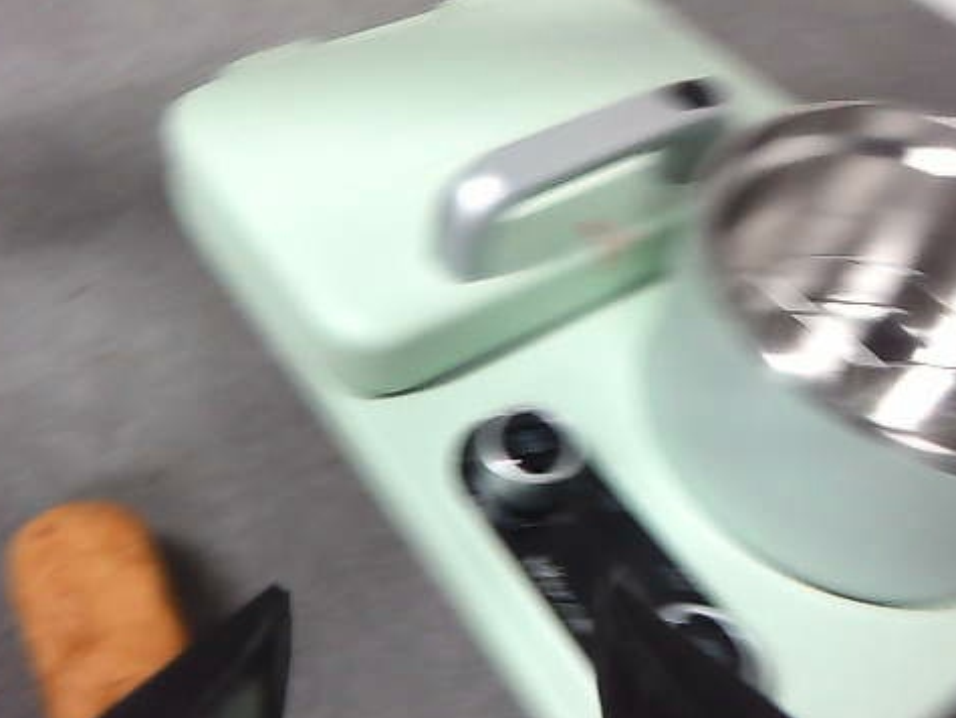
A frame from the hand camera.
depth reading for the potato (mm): 292
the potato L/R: left
